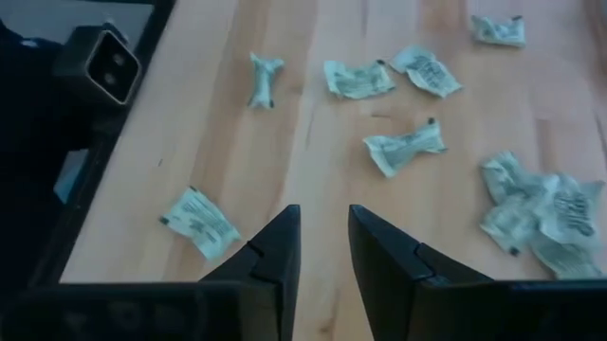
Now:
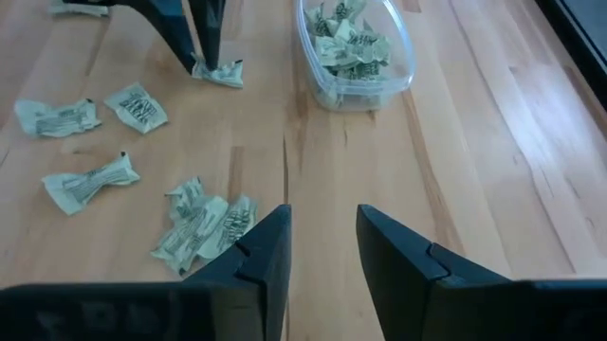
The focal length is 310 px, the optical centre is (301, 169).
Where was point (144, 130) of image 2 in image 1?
[442, 95]
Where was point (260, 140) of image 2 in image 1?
[566, 114]
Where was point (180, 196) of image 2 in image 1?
[499, 170]
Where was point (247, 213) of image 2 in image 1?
[582, 197]
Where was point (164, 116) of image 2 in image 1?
[454, 80]
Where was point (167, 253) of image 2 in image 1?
[499, 230]
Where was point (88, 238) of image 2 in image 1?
[409, 203]
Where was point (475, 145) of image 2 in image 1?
out of view
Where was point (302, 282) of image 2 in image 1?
out of view
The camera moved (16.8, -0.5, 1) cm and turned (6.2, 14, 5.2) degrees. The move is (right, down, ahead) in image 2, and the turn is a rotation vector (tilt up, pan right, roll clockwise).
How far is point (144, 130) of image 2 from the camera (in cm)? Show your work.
Same point in image 1: (442, 95)
Lens distortion: small
Without the rotation = (442, 95) rotated by (-6.2, -14, -5.2) degrees = (351, 126)
Parallax in x = 351 − 144 = 207 px
Pixels from centre = 351 − 301 = 50 px
Depth = (focal length × move right − pixels from centre × move ahead) / parallax = (310 × 16.8 − 50 × 1) / 207 = (5208 − 50) / 207 = 5158 / 207 = 24.9 cm
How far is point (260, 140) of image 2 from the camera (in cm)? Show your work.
Same point in image 1: (566, 114)
Lens distortion: small
Without the rotation = (566, 114) rotated by (-6.2, -14, -5.2) degrees = (450, 137)
Parallax in x = 450 − 260 = 190 px
Pixels from centre = 450 − 301 = 149 px
Depth = (focal length × move right − pixels from centre × move ahead) / parallax = (310 × 16.8 − 149 × 1) / 190 = (5208 − 149) / 190 = 5059 / 190 = 26.6 cm
